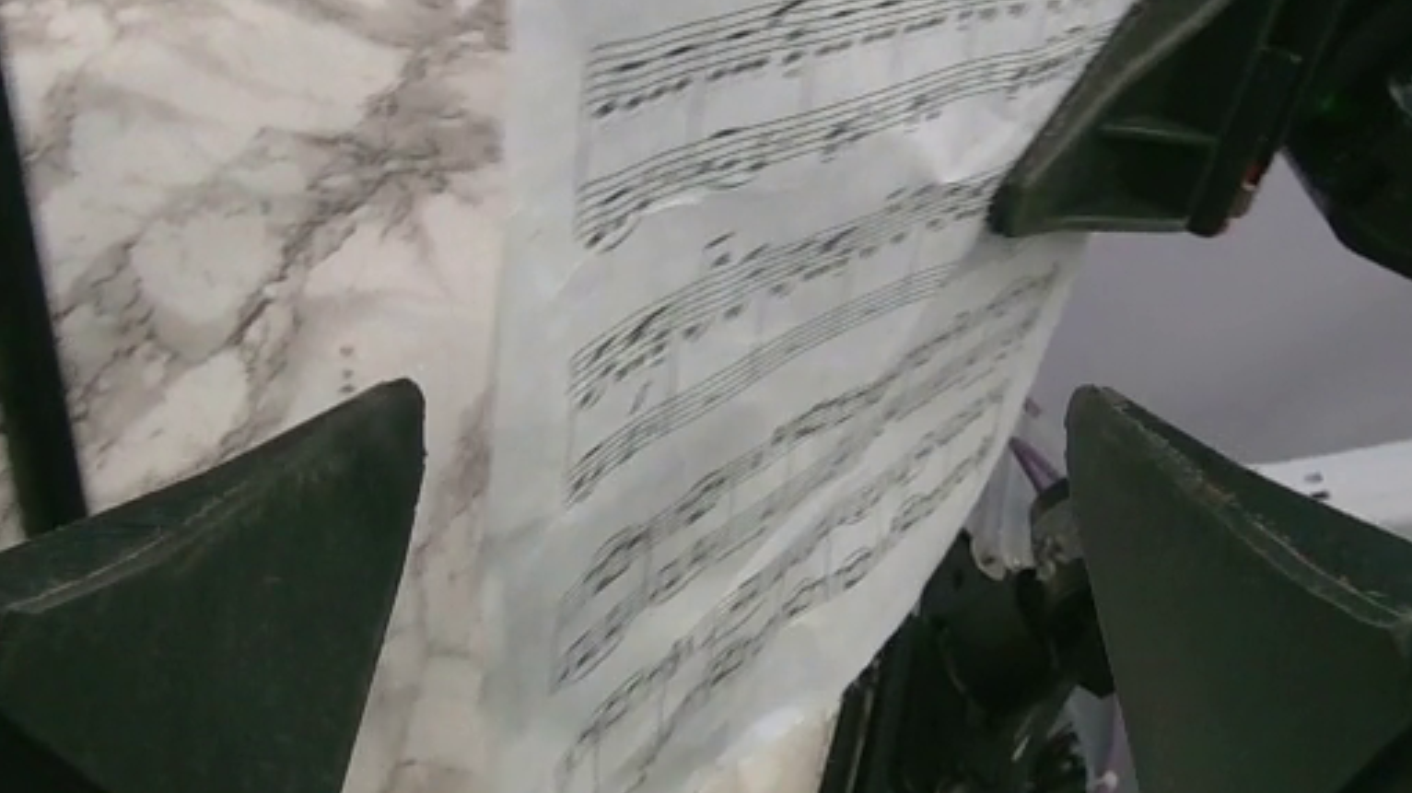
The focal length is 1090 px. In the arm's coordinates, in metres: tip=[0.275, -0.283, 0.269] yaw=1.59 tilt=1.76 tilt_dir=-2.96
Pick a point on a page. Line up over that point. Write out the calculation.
Page: at (838, 95)
Going straight down, the gripper lands at: (608, 530)
Error right in the image ≈ -0.007 m (as if seen from straight overhead; perspective puts the point's pixel right of the landing spot)
Error up in the image ≈ 0.040 m
Image right, in the arm's axes = (cos(yaw), sin(yaw)) = (cos(1.59), sin(1.59)) = (-0.019, 1.000)
Image up, in the arm's axes = (-sin(yaw), cos(yaw)) = (-1.000, -0.019)
Move = error right * image right + error up * image up = -0.007 * (-0.019, 1.000) + 0.040 * (-1.000, -0.019) = (-0.040, -0.008) m
Target = tip + move = (0.275, -0.283) + (-0.040, -0.008) = (0.235, -0.291) m
Distance to move = sqrt((-0.040)^2 + (-0.008)^2) = 0.041 m
Already lined up (within 0.02 m)? 0.041 >= 0.02, so no
